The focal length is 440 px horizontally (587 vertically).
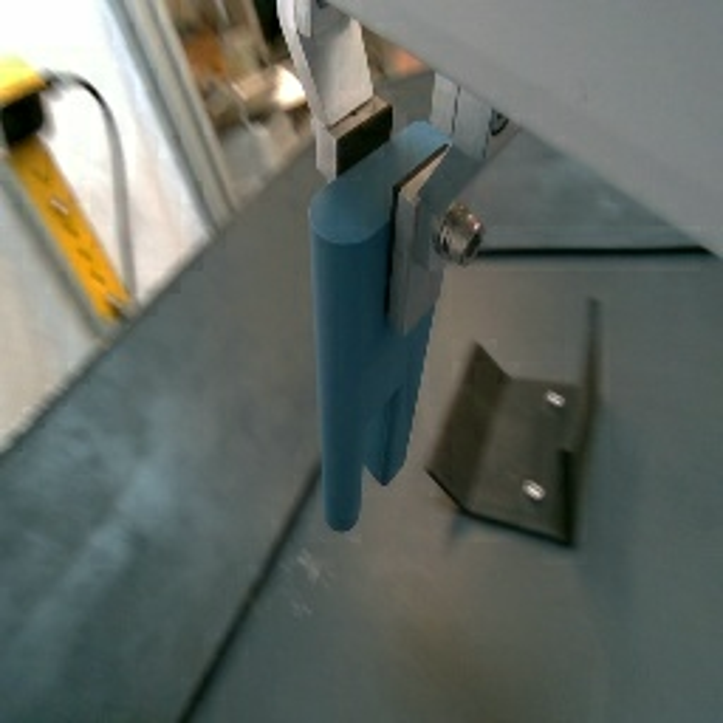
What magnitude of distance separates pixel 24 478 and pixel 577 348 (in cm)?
47.6

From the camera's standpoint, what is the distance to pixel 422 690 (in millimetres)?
282

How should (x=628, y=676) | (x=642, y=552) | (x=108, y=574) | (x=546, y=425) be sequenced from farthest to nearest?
(x=546, y=425), (x=108, y=574), (x=642, y=552), (x=628, y=676)

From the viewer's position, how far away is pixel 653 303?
1.364 feet

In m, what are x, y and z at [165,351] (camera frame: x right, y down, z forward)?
(-0.176, -0.009, 0.413)

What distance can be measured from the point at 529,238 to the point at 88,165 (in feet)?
1.62

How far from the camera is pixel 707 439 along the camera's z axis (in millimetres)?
319

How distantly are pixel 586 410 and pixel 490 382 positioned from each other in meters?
0.10

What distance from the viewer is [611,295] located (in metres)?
0.44

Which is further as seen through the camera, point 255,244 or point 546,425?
point 255,244

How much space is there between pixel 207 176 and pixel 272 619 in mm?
395

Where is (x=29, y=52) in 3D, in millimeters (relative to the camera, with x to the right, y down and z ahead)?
(-303, -220, 411)

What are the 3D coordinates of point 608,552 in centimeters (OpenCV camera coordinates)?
(17.2, 9.5, 29.5)

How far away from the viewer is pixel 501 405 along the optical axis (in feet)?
1.29

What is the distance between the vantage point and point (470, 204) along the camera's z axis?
22.62 inches

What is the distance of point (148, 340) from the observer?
0.41 meters

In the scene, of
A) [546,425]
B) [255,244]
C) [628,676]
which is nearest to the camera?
[628,676]

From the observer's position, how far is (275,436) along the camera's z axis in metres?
0.42

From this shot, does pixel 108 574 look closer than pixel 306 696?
No

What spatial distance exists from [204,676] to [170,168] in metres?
0.42

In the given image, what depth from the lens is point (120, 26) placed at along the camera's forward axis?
0.47 metres

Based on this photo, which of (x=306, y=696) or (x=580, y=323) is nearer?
(x=306, y=696)

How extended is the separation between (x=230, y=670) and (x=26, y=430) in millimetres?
215
